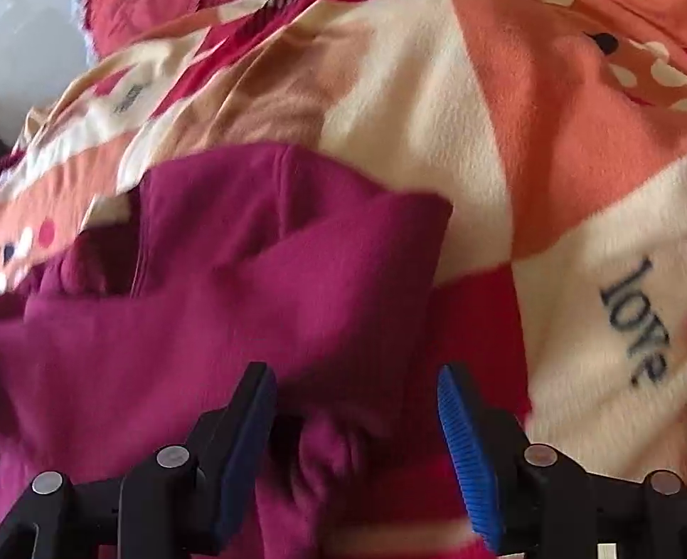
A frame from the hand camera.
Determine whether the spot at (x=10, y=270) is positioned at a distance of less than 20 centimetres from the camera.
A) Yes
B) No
B

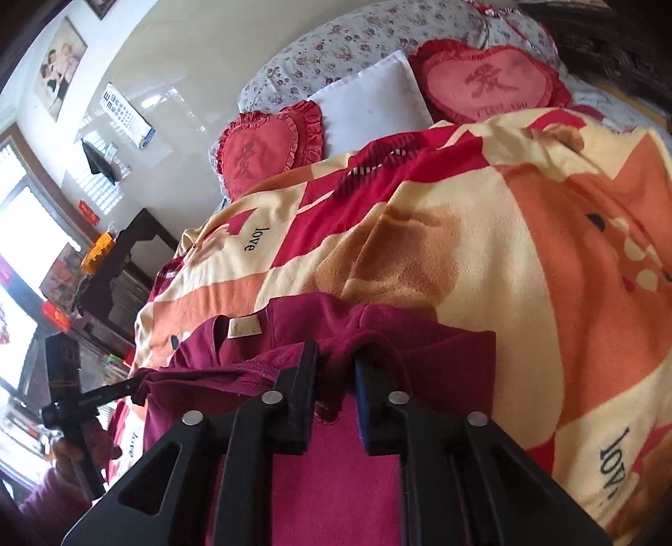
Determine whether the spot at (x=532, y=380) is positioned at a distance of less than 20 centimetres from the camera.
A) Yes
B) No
A

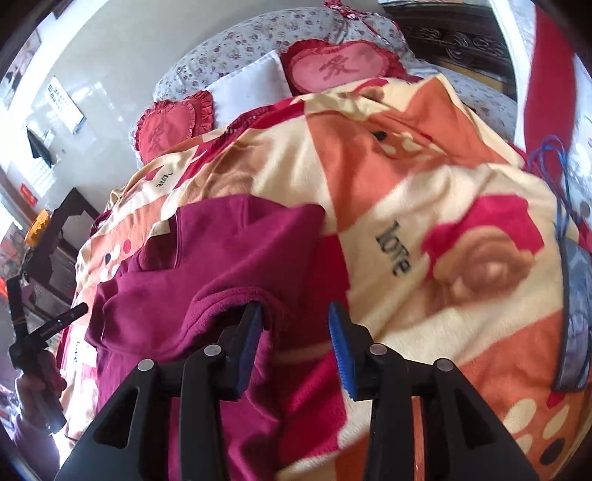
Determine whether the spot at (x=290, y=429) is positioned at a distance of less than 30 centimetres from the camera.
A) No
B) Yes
B

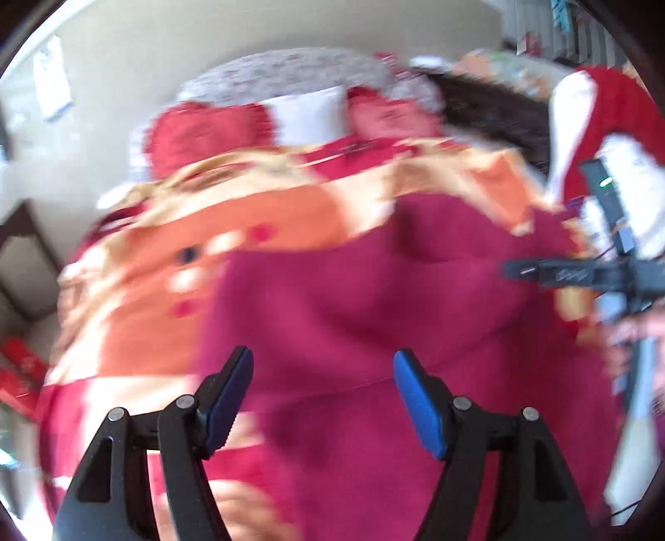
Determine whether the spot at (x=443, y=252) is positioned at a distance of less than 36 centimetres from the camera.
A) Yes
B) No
A

